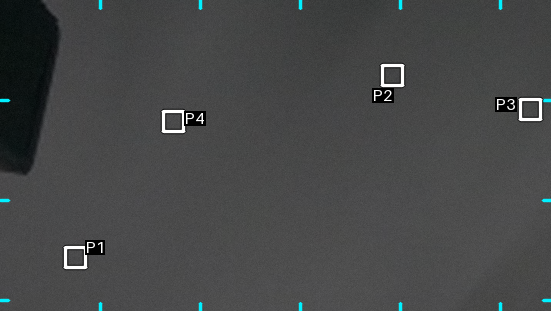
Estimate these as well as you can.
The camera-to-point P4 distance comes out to 15 centimeters.
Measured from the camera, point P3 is 15 centimeters away.
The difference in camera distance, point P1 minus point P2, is 3 centimeters.
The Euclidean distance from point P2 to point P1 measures 9 centimeters.
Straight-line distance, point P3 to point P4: 8 centimeters.
